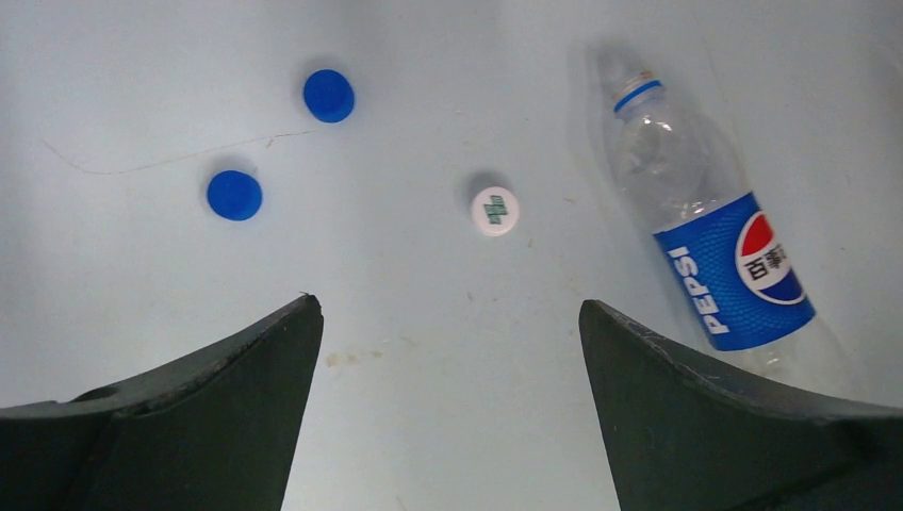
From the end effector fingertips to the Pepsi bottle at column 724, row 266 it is 17.7 cm.
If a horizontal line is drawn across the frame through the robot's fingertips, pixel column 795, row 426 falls below it.
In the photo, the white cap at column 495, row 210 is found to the right of the gripper.
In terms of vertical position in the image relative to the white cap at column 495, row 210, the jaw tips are further down.
